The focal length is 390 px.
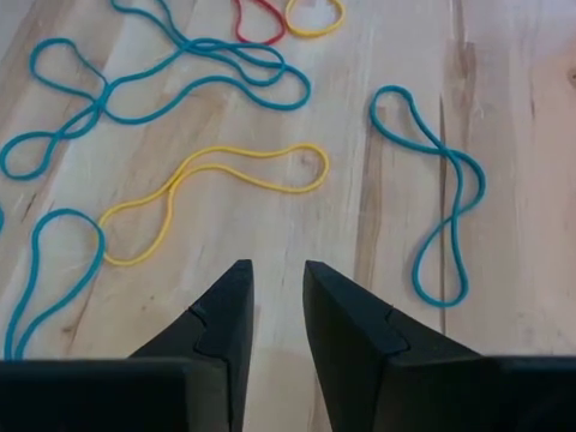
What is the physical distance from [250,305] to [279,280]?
12.3 cm

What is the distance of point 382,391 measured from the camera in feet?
0.21

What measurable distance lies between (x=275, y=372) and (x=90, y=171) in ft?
0.50

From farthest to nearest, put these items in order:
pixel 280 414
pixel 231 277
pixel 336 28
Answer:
pixel 336 28 > pixel 280 414 > pixel 231 277

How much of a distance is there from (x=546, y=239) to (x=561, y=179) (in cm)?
4.0

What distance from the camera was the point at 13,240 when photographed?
201 millimetres

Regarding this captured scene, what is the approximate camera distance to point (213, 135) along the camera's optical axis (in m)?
0.23

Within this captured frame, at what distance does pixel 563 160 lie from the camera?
0.791 ft

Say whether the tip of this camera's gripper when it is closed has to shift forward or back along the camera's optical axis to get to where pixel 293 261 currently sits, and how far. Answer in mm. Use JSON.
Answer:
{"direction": "forward", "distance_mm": 97}

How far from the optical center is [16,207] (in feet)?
0.69

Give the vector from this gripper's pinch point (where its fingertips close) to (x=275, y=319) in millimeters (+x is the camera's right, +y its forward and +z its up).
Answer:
(-6, 84, -33)

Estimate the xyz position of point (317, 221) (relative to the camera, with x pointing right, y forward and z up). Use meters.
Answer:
(0.015, 0.217, -0.003)

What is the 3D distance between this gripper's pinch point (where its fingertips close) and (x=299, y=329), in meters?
0.09

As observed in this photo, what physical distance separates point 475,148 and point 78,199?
23.3 cm

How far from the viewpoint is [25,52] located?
25.4 cm

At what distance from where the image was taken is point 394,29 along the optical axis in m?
0.28

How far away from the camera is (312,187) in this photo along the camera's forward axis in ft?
0.73

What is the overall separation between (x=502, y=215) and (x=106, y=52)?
0.880ft

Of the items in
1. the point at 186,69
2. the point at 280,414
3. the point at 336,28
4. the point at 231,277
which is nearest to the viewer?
the point at 231,277

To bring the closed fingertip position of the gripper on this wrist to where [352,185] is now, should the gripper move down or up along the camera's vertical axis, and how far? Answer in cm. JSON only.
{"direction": "up", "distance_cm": 3.5}

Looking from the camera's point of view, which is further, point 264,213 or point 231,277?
point 264,213

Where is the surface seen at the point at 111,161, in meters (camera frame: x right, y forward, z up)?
(-0.106, 0.224, 0.033)

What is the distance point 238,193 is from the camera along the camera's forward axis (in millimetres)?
220

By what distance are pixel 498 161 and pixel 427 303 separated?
9.8 centimetres

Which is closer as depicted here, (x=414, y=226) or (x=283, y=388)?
(x=283, y=388)

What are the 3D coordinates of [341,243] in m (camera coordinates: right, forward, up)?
(0.028, 0.213, -0.014)
